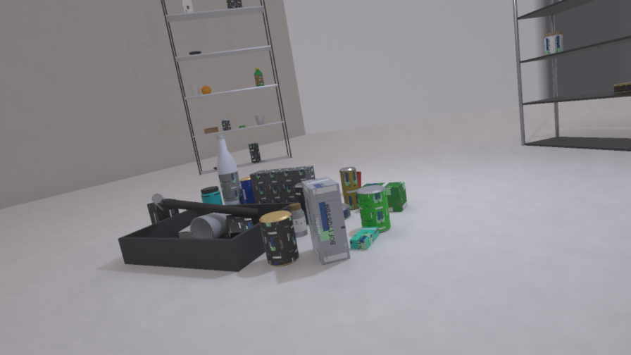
1. Which one is deeper in the image, the point at 263,205 or the bottle @ 227,174?
The bottle @ 227,174 is the more distant one.
2. Which one is deeper in the image, the can @ 349,187 or the point at 277,248?
The can @ 349,187 is the more distant one.
3. Which one is deeper in the image, the point at 298,236 or the point at 445,136?
The point at 445,136 is the more distant one.
4. Which one is deeper in the image, the point at 277,199 or the point at 208,349?
The point at 277,199 is the more distant one.
5. Is the point at 279,175 more distant from the camera than 30 in? (yes/no)
yes
6. I want to know how far the can @ 349,187 is from the bottle @ 227,174. [inches]
The distance is about 20.2 in.
